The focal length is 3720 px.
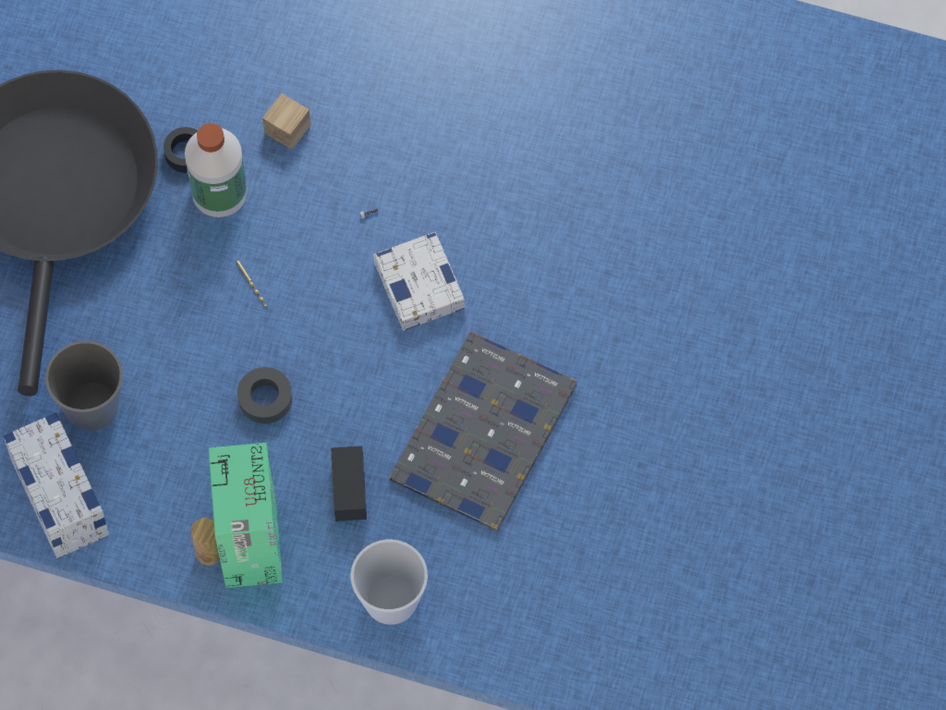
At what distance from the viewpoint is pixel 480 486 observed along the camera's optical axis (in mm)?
4075

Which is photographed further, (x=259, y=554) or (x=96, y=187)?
(x=96, y=187)

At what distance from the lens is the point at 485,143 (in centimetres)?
425.1

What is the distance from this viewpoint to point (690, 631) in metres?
4.02

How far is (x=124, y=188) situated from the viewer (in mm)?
4228

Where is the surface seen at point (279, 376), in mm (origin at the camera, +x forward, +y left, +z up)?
(4119, 215, -24)

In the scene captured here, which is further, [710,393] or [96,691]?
[96,691]

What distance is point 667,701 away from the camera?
13.085 ft

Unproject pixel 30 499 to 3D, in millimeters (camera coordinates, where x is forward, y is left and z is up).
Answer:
(4048, 482, -157)

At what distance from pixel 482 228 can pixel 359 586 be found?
46.5 centimetres

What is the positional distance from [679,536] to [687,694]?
0.593ft

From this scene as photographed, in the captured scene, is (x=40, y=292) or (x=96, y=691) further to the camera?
(x=96, y=691)

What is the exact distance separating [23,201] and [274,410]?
1.294 feet

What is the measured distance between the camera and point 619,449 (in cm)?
410.2

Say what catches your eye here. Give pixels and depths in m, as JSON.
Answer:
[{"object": "cup", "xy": [86, 384], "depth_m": 4.134}]

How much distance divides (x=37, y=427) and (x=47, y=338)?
0.16 meters

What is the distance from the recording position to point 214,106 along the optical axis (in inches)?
168.21

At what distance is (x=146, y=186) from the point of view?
13.779 ft
